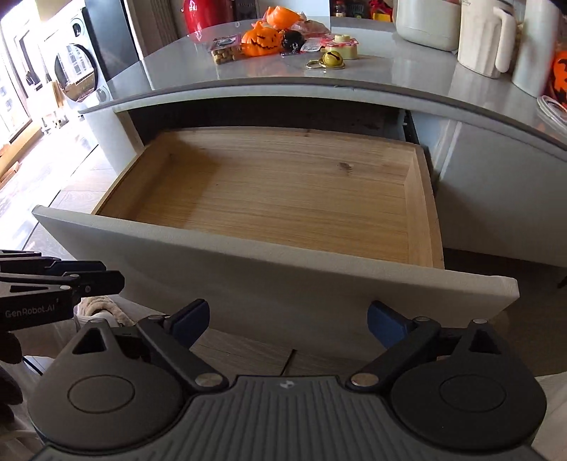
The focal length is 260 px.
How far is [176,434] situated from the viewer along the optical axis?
0.037 m

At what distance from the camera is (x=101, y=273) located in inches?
7.59

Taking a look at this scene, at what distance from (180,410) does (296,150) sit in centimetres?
35.2

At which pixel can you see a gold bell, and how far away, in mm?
(333, 59), 223 mm

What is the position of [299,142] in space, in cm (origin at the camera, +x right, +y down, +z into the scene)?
(1.8, -13.1, 34.1)

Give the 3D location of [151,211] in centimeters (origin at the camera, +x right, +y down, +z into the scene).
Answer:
(-21.0, -4.2, 36.9)

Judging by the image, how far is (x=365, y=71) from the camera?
0.744ft

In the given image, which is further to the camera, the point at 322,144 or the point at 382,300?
the point at 322,144

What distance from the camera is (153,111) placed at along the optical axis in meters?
0.354

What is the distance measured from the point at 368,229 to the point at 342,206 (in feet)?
0.158

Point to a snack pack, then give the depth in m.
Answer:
(225, 51), 0.267 m

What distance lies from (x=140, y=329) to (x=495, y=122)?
32.4 cm

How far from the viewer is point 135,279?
222 mm

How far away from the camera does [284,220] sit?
0.338 m

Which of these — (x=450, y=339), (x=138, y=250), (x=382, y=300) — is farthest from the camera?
(x=138, y=250)

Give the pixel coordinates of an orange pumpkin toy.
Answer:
(262, 41)

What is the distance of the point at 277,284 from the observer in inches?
5.75

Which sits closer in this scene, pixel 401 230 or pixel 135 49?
pixel 401 230

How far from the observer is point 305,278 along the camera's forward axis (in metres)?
0.128

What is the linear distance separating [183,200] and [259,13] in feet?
5.233
